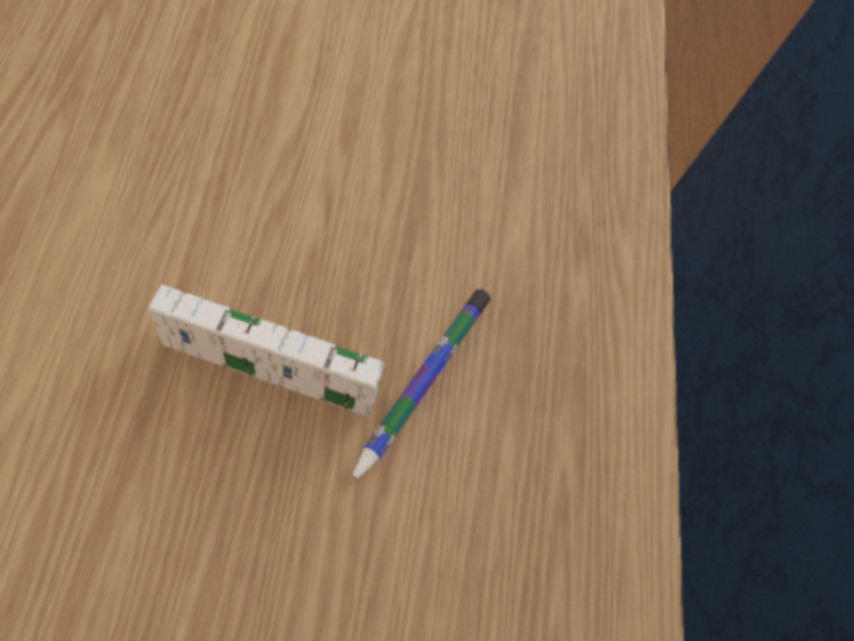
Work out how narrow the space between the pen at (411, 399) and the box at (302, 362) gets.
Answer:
About 0.7 cm.
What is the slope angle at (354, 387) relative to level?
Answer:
About 89 degrees.
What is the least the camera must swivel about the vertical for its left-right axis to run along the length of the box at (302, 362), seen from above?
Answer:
About 17 degrees.
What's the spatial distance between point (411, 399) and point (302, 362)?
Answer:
About 6.1 cm.
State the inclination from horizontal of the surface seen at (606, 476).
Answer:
About 0 degrees.
